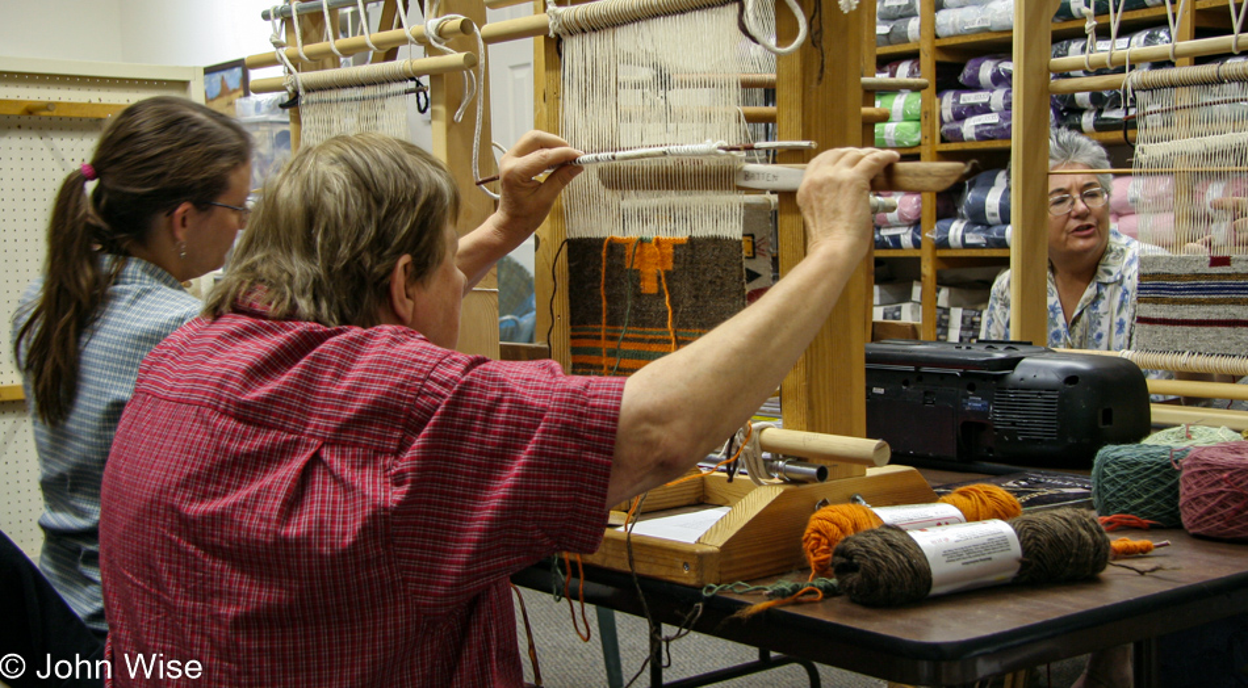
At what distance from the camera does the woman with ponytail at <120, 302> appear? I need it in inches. 83.0 in
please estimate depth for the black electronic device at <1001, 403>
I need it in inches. 101.1 in
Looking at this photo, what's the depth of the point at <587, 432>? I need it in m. 1.601 m
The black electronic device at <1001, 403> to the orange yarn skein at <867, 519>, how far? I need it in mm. 749 mm
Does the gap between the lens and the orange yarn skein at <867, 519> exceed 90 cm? yes
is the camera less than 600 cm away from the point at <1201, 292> yes
